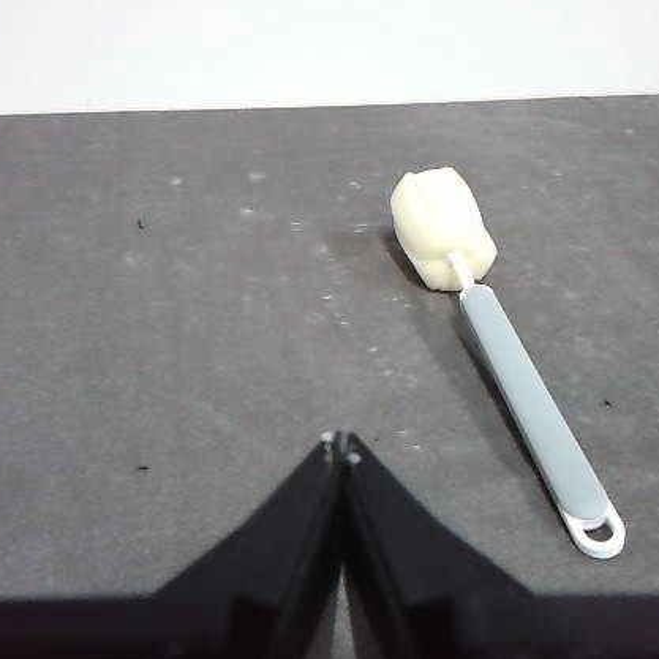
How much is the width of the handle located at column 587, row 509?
1.9 centimetres

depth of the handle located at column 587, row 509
27.7 centimetres

